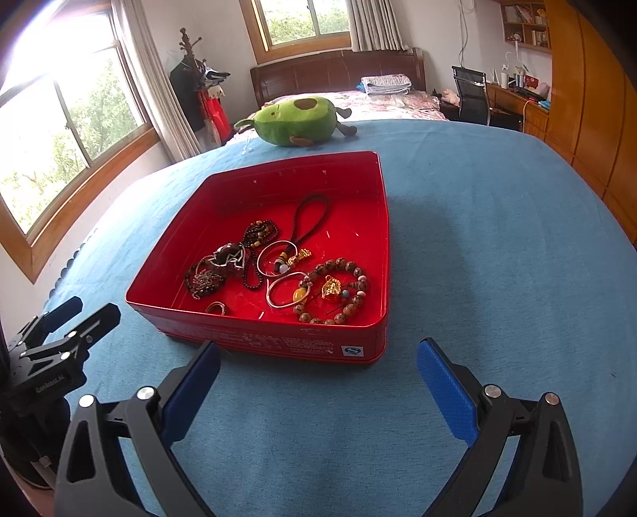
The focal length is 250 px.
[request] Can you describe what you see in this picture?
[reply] A red tray holding bracelets and other jewelry sits on a blue cloth in front of your gripper, with a green plush toy, a bed, windows and a desk area behind it.
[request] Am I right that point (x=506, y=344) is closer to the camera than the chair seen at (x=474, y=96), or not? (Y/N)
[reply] Y
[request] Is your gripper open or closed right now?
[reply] My gripper is open, with its two jaws spread apart.
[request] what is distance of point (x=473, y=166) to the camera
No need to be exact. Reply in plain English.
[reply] The distance between the lens and point (x=473, y=166) is 327 millimetres.
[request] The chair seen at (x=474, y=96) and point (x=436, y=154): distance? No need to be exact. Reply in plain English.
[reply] The distance separating the chair seen at (x=474, y=96) and point (x=436, y=154) is roughly 1903 millimetres.
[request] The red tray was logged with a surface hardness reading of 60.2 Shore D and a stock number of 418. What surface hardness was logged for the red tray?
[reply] 60.2 Shore D
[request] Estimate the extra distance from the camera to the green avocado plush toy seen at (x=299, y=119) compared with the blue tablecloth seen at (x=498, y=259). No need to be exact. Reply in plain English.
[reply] The depth gap between the blue tablecloth seen at (x=498, y=259) and the farther green avocado plush toy seen at (x=299, y=119) is 212 millimetres.
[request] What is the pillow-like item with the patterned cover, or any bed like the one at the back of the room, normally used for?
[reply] A bed is normally used for sleeping or resting.
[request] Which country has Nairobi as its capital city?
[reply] Nairobi is the capital city of Kenya.
